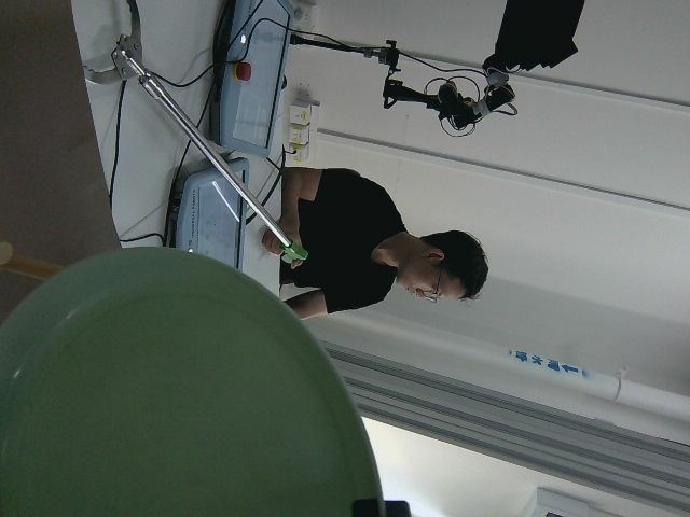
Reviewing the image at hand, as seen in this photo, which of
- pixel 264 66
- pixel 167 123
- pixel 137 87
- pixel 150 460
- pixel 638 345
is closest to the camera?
pixel 150 460

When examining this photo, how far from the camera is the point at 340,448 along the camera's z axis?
0.215m

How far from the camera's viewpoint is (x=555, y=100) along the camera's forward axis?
2111 millimetres

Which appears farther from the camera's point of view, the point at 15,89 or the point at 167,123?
the point at 167,123

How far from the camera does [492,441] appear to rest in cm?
46.7

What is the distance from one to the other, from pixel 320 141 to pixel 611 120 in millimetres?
1315

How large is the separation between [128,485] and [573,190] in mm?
2402

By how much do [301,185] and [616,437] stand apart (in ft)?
3.789

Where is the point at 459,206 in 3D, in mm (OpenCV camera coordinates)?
(572, -271, 2496)

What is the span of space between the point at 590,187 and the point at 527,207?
0.279m

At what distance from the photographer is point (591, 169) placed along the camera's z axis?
221.8 centimetres

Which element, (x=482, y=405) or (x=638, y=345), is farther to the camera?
(x=638, y=345)

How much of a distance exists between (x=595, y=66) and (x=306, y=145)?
4.369 feet

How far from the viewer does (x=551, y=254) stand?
2488 mm

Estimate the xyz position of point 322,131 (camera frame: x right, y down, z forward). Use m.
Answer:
(-0.111, -0.644, 2.504)

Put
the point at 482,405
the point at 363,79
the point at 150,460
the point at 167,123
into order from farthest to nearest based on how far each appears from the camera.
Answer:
the point at 363,79 > the point at 167,123 > the point at 482,405 > the point at 150,460

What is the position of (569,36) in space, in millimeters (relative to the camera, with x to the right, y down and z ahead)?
(370, -370, 821)

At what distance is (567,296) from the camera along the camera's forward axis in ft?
8.481

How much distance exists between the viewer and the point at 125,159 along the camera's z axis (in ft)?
2.171

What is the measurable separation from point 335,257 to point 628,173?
1436mm

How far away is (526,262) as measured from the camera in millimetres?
2552

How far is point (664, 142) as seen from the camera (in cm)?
207.8

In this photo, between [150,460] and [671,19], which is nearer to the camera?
[150,460]
